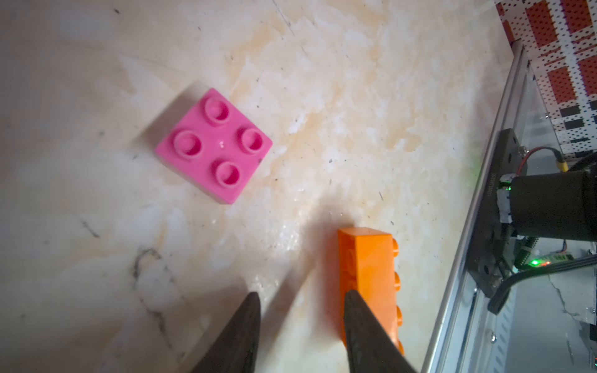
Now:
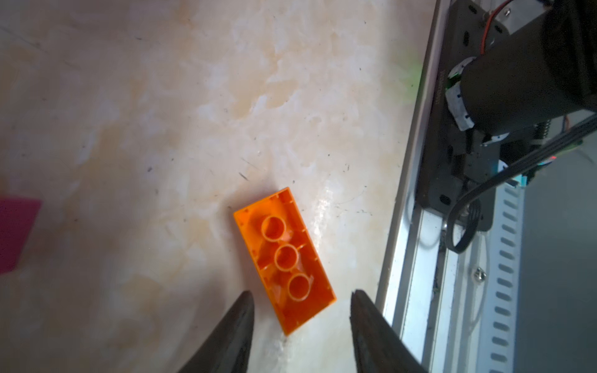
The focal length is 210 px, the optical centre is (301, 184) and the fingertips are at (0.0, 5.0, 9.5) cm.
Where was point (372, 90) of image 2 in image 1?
[456, 167]
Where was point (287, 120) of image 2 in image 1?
[411, 165]
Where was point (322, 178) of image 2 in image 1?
[421, 220]
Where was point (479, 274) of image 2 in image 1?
[493, 336]
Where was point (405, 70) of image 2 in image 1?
[473, 162]
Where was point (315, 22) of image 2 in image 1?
[437, 101]
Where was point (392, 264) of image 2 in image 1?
[446, 308]
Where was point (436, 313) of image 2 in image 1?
[461, 360]
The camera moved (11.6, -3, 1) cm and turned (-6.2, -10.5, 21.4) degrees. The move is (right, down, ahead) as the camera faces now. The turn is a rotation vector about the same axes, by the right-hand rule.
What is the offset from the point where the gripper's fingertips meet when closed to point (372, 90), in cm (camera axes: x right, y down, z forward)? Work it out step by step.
Match in image 1: (456, 167)
Lens distortion: small
Corrected for the turn = (456, 167) rotated by (6.2, 10.5, -21.4) degrees = (505, 64)
Shift in x = 505 − 372 = 133 px
Pixels from centre = 505 − 301 = 204 px
Depth = (focal length × move right − pixels from centre × move ahead) / shift = (210 × 11.6 − 204 × 1) / 133 = (2436 − 204) / 133 = 2232 / 133 = 16.8 cm
Right of the camera ≈ 5.7 cm
Down from the camera ≈ -7.0 cm
Offset = (right, down, depth) − fingertips = (5.7, -7.0, 16.8) − (0.0, 5.0, 9.5) = (5.7, -12.0, 7.3) cm
Between the fingers? no
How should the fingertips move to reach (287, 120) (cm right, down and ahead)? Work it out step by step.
Match in image 1: (411, 165)
Lens distortion: small
Corrected for the turn = (411, 165) rotated by (6.2, 10.5, -21.4) degrees = (447, 86)
Shift in x = 447 − 287 = 160 px
Pixels from centre = 447 − 301 = 146 px
Depth = (focal length × move right − pixels from centre × move ahead) / shift = (210 × 11.6 − 146 × 1) / 160 = (2436 − 146) / 160 = 2290 / 160 = 14.3 cm
Right of the camera ≈ -0.9 cm
Down from the camera ≈ -4.1 cm
Offset = (right, down, depth) − fingertips = (-0.9, -4.1, 14.3) − (0.0, 5.0, 9.5) = (-0.9, -9.1, 4.8) cm
Between the fingers? no
